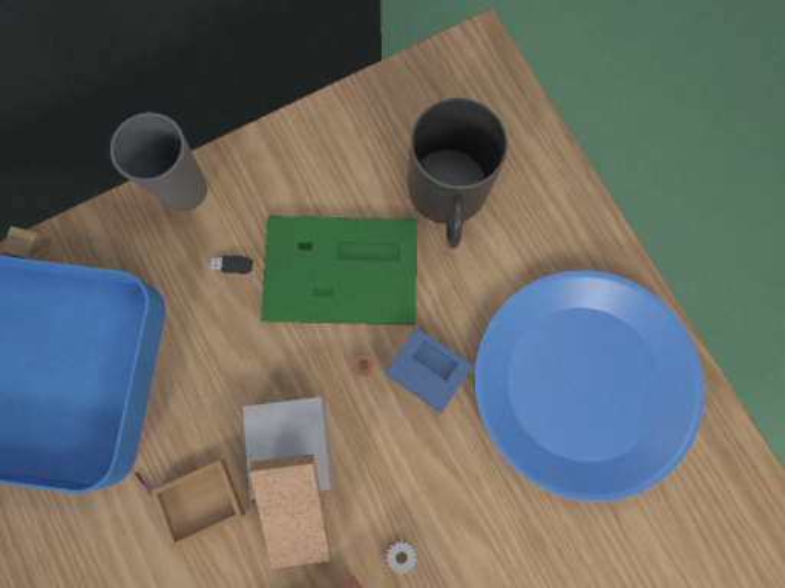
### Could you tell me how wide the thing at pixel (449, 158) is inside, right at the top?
8.6 cm

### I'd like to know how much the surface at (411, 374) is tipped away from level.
0°

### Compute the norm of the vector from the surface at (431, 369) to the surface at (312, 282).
15.6 cm

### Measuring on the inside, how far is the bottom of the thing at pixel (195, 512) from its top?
1.2 cm

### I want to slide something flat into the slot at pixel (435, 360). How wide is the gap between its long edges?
2.2 cm

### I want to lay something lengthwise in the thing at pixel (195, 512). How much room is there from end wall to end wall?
6.3 cm

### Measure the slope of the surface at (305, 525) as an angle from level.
34°

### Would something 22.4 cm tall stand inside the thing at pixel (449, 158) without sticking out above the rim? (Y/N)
N

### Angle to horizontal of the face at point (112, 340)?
0°

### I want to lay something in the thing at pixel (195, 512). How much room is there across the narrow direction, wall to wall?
5.0 cm

